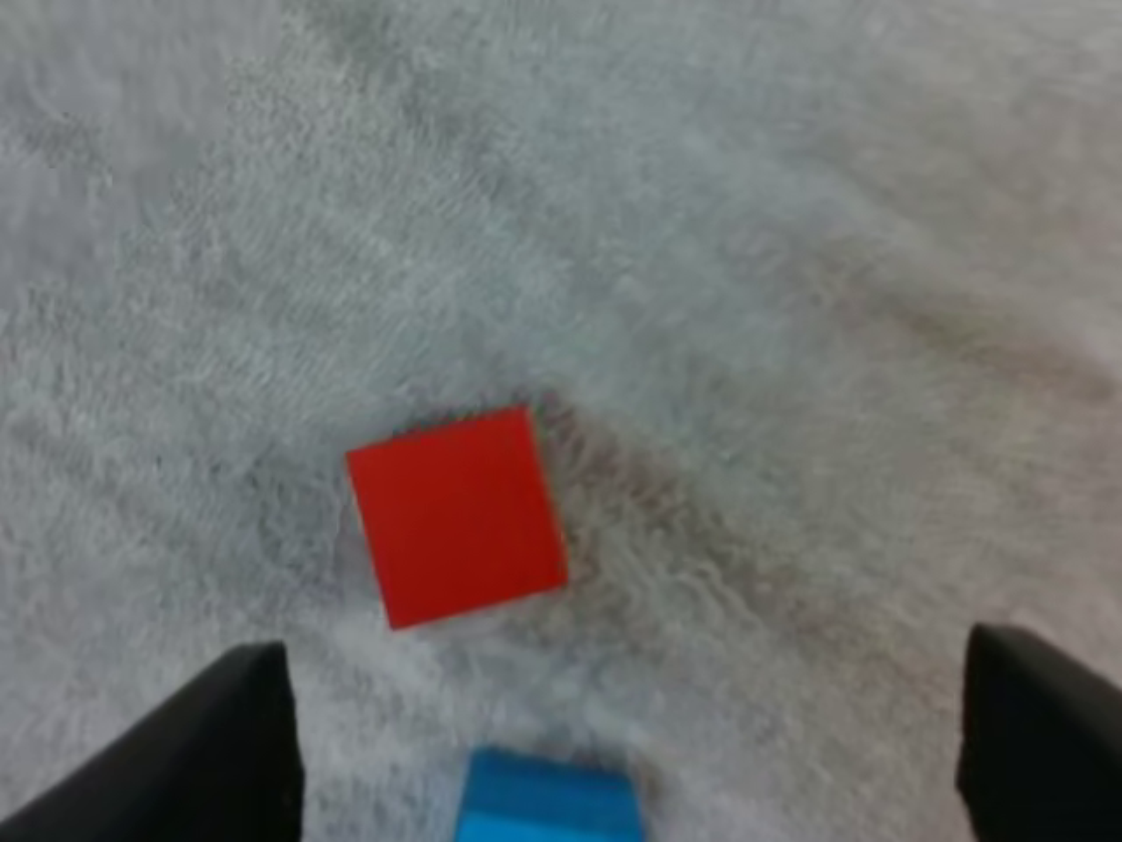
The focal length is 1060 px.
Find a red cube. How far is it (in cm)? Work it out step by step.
Pixel: (453, 499)
Edges: (369, 541), (545, 495)
Size in the image = √((545 − 369)² + (541 − 495)²) = 182 px
Actual size ≈ 3.7 cm
Distance from the camera = focal length × actual size / size in the image = 1060 × 3.7 / 182 = 21.5 cm
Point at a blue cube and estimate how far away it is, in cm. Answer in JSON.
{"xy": [519, 799], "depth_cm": 23.4}
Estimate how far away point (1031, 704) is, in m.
0.094
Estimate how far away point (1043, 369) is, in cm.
26.2
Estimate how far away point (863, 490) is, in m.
0.260
